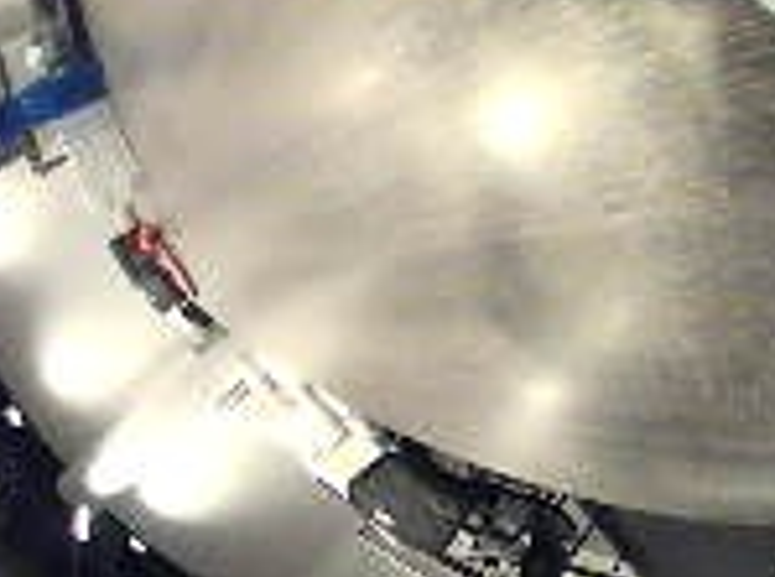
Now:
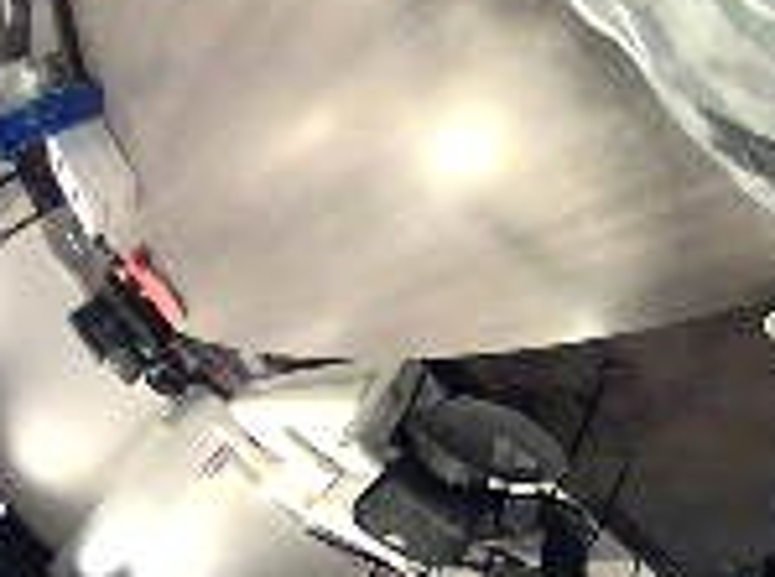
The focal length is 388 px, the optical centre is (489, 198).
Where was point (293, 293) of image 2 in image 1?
[280, 330]
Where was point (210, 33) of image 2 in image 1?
[166, 49]
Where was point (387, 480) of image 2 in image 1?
[388, 461]
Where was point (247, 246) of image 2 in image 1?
[234, 273]
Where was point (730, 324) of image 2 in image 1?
hidden
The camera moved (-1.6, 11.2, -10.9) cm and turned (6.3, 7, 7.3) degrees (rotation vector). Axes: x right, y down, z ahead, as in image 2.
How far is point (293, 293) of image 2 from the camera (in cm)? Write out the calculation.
Match in image 1: (280, 330)
Lens distortion: too large to triangulate
Depth by eye ~ 48.1 cm
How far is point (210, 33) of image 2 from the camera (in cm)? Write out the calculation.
Match in image 1: (166, 49)
Lens distortion: too large to triangulate
Depth by eye ~ 33.4 cm
